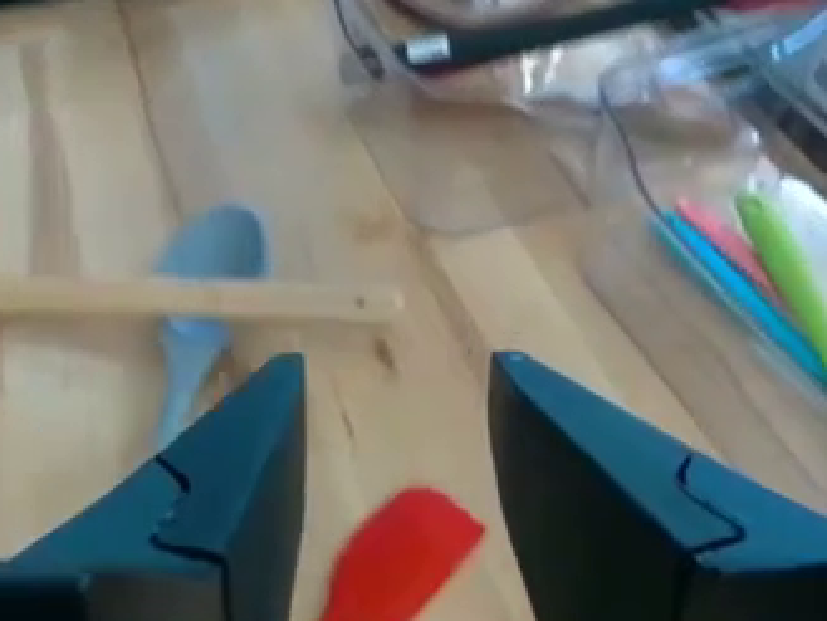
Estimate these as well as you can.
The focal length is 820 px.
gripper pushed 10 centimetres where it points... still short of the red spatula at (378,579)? yes
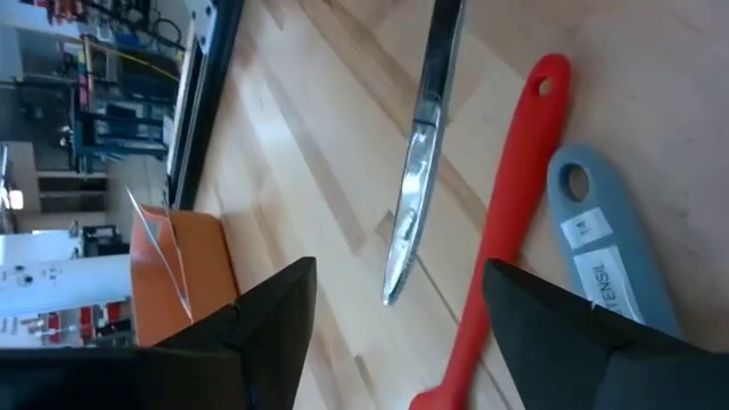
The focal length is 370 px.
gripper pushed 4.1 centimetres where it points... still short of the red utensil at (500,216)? no
